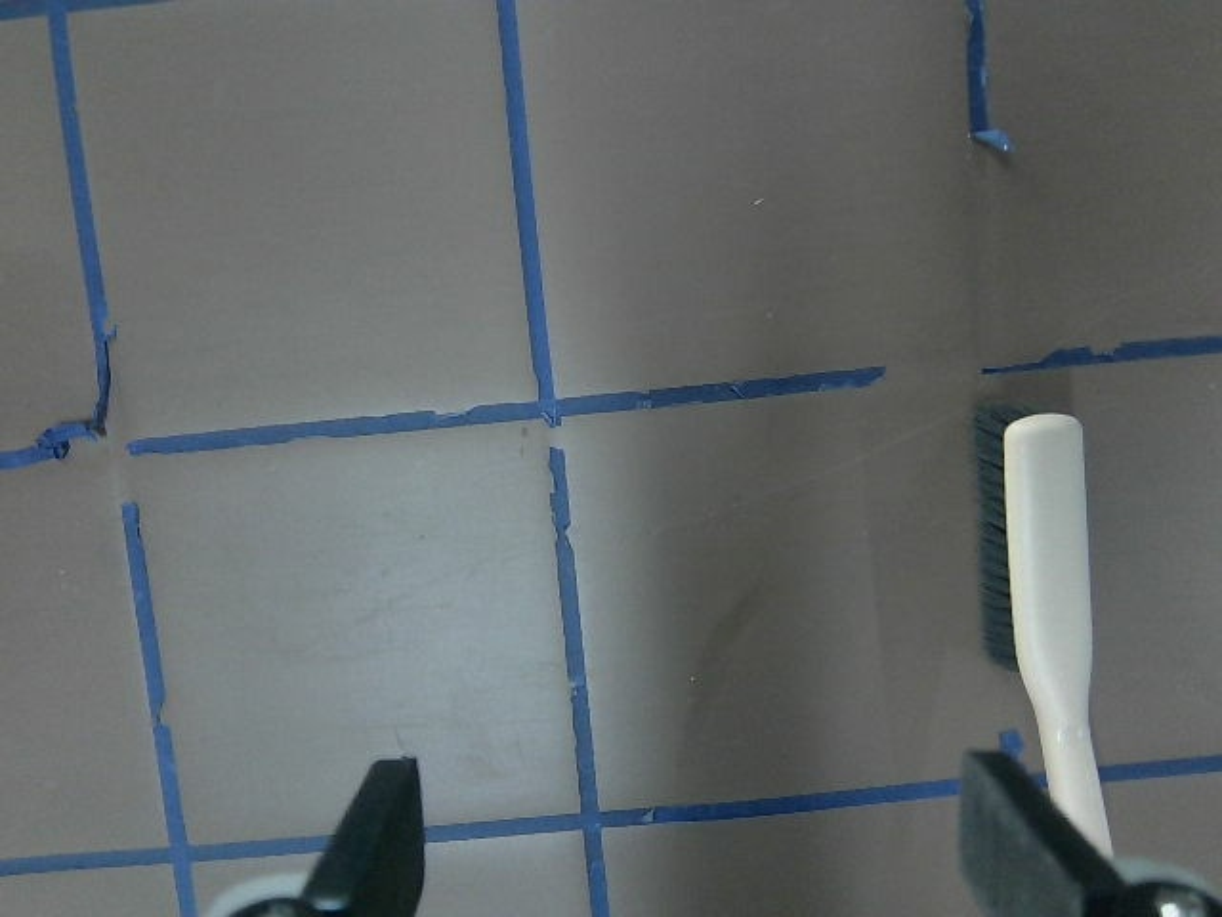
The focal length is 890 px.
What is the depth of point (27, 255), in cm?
48.2
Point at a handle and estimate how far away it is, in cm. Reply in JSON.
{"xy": [1045, 478], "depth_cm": 43.8}
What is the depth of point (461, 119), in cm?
47.4
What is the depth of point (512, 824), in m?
0.512
